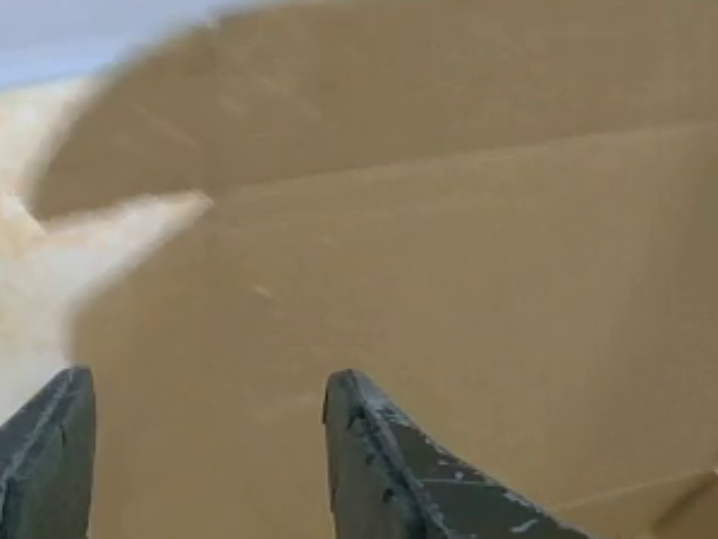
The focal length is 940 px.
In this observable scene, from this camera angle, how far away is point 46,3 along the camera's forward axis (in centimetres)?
59.3

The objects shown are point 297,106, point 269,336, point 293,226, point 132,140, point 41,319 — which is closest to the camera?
point 132,140

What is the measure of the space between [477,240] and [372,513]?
0.210 metres

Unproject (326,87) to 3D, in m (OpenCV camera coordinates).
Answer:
(-0.009, -0.046, 0.241)

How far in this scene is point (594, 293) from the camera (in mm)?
361

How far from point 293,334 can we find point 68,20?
40.8 centimetres

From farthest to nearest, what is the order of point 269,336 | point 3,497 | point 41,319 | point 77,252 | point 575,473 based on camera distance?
point 77,252, point 41,319, point 575,473, point 269,336, point 3,497

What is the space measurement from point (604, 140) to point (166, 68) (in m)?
0.160

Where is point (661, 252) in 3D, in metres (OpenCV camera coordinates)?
(0.110, -0.006, 0.365)

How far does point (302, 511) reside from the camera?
0.360 m

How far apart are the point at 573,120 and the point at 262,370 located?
0.124m

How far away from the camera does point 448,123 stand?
0.900ft

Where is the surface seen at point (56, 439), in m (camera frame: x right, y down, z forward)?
(-0.038, 0.021, 0.112)

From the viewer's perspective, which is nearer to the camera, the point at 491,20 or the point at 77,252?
the point at 491,20

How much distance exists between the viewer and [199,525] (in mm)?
330

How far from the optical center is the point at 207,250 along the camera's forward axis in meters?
0.256

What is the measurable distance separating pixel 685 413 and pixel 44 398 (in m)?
0.359

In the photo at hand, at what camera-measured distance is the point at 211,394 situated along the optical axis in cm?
29.1

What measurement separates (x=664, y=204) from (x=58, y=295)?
31.3 centimetres

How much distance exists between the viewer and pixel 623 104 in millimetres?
307

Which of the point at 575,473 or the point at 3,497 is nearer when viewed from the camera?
the point at 3,497

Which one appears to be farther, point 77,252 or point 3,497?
point 77,252

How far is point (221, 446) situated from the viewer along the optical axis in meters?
0.309
